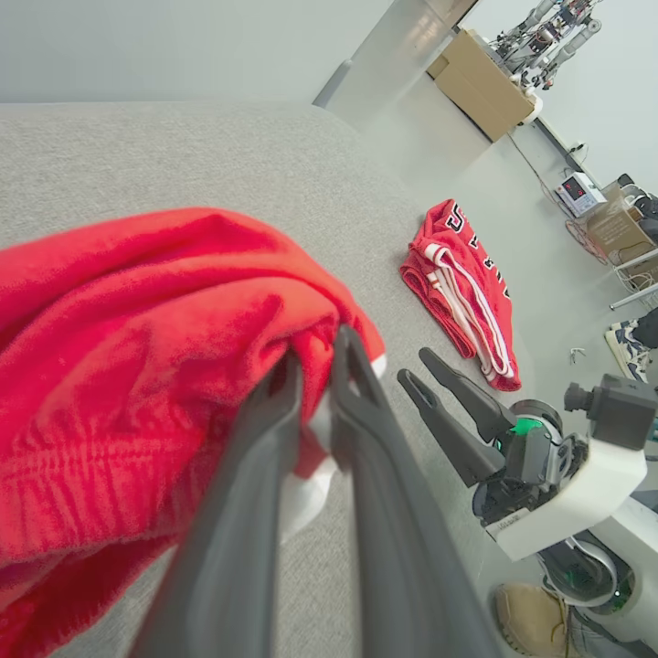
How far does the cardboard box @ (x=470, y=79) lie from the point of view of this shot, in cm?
247.8 centimetres

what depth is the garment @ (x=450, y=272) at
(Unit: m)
0.453 metres

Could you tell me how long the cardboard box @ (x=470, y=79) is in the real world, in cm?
58.1 centimetres

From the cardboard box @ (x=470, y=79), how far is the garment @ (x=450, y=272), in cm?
252.1 centimetres

